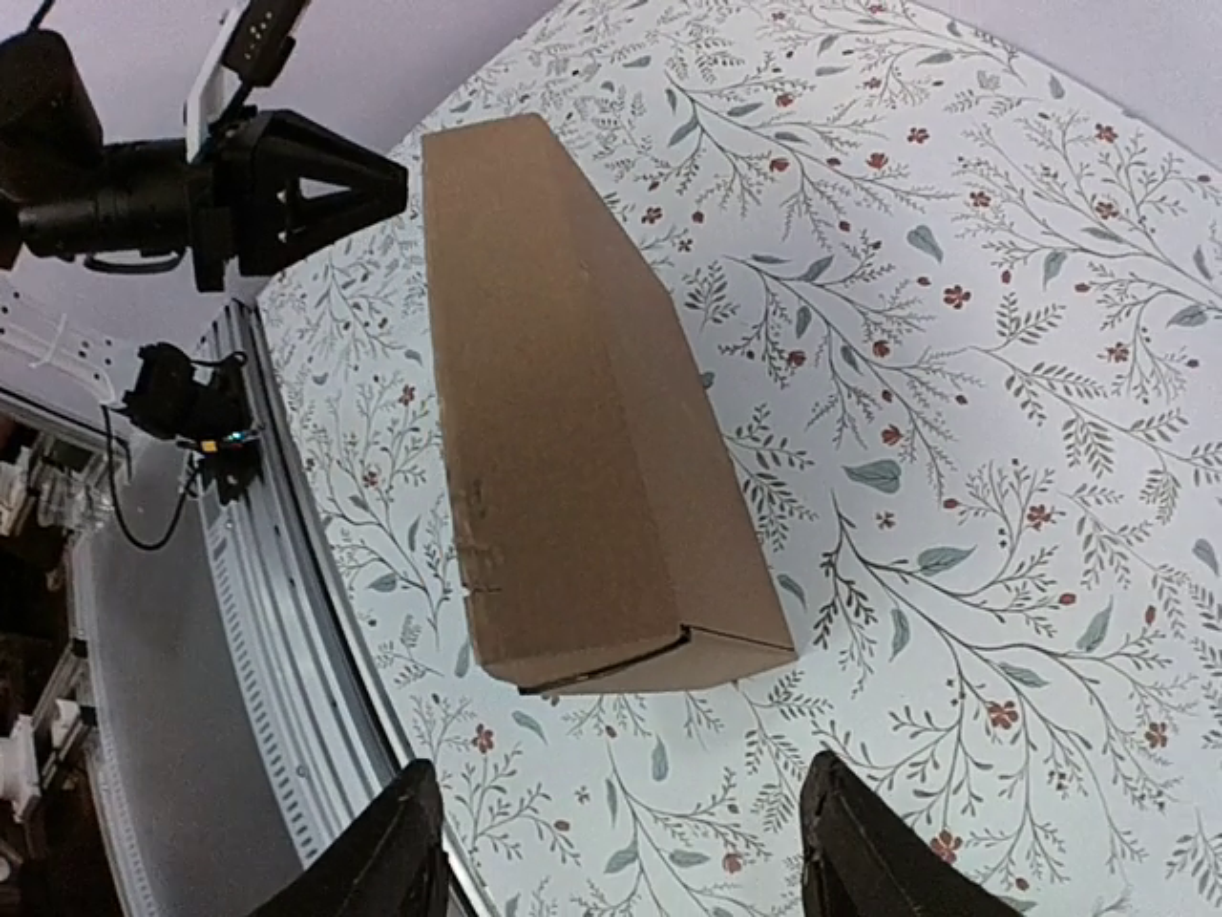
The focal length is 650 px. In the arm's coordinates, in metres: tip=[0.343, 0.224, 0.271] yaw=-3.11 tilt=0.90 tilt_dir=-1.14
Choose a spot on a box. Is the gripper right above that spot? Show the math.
Box: at (613, 564)
Going straight down, the gripper lands at: (842, 713)
Gap right in the picture ≈ -0.036 m
Gap up in the picture ≈ 0.054 m
Picture right, in the arm's axes = (cos(yaw), sin(yaw)) = (cos(-3.11), sin(-3.11)) = (-1.000, -0.032)
Picture up, in the arm's axes = (-sin(yaw), cos(yaw)) = (0.032, -1.000)
Move = gap right × picture right + gap up × picture up = -0.036 × (-1.000, -0.032) + 0.054 × (0.032, -1.000) = (0.038, -0.053) m
New position = tip + move = (0.343, 0.224) + (0.038, -0.053) = (0.381, 0.171) m
Distance to move = √(0.038² + (-0.053)²) = 0.065 m
Lined up (within 0.02 m)? 0.065 ≥ 0.02, so no
